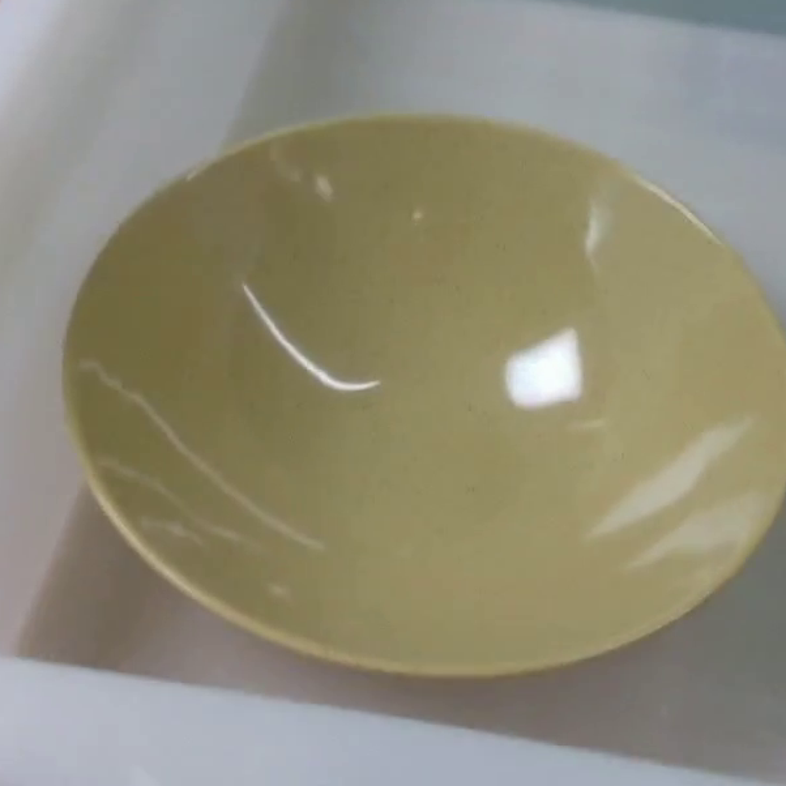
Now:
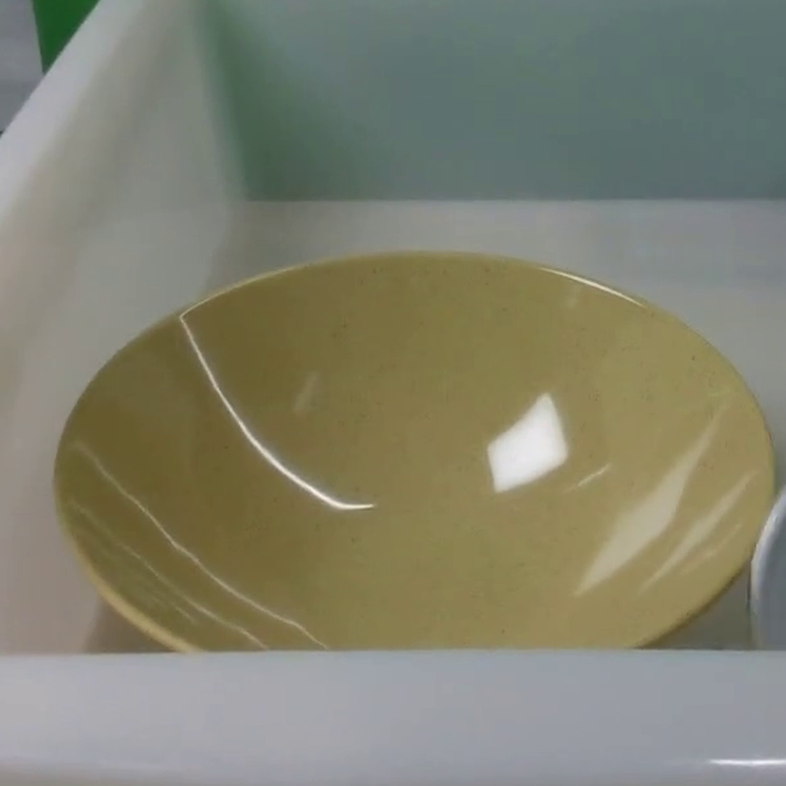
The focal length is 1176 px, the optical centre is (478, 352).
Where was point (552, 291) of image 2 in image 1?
[607, 200]
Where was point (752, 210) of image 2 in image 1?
out of view
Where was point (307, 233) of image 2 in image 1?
[371, 17]
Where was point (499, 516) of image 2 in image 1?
[506, 428]
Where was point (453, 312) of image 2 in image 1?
[499, 201]
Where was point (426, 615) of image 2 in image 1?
[414, 528]
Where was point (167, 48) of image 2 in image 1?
out of view
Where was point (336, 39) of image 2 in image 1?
out of view
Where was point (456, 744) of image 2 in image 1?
out of view
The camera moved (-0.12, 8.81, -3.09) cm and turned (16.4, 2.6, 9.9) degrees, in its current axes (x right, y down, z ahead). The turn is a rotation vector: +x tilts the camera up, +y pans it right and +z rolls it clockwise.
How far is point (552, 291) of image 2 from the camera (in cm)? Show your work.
Same point in image 1: (607, 200)
Lens distortion: small
Corrected for the turn = (607, 200) rotated by (-16.4, -2.6, -9.9) degrees = (555, 522)
Disparity in y = 522 − 291 = 231 px
Pixels from centre = 522 − 352 = 170 px
Depth = (focal length × move down − pixels from centre × move ahead) ÷ disparity = (1176 × 8.81 − 170 × (-3.09)) ÷ 231 = (10360.56 − (-525.3)) ÷ 231 = 10885.86 ÷ 231 = 47.1 cm
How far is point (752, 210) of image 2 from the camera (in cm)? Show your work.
Same point in image 1: out of view, so can't triangulate
Depth by eye ≈ 69.5 cm
